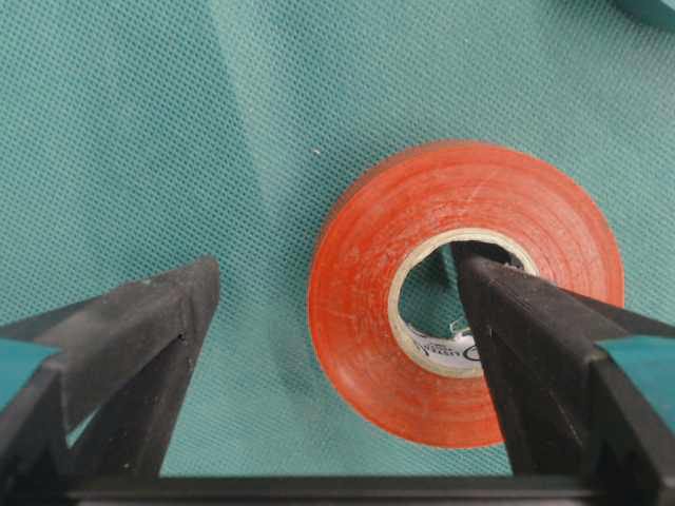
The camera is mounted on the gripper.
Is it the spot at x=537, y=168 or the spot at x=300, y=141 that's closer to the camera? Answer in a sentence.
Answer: Between the spot at x=537, y=168 and the spot at x=300, y=141, the one more in the foreground is the spot at x=537, y=168.
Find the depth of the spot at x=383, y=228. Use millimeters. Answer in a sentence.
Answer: The camera is separated from the spot at x=383, y=228 by 146mm.
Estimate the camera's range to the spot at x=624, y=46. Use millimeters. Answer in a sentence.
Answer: Relative to the camera, the spot at x=624, y=46 sits at a depth of 163mm.
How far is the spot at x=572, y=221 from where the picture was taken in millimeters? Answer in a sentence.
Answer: From the viewpoint of this photo, the spot at x=572, y=221 is 147mm away.
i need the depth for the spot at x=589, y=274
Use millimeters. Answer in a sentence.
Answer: The picture puts the spot at x=589, y=274 at a depth of 150mm.
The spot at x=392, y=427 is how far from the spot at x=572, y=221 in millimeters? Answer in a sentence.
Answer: The vector from the spot at x=572, y=221 to the spot at x=392, y=427 has a length of 62mm.
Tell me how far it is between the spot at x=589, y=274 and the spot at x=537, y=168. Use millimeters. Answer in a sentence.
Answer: A straight line from the spot at x=589, y=274 to the spot at x=537, y=168 would be 28mm long.
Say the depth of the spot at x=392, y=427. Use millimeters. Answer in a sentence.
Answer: The z-distance from the camera to the spot at x=392, y=427 is 158mm.
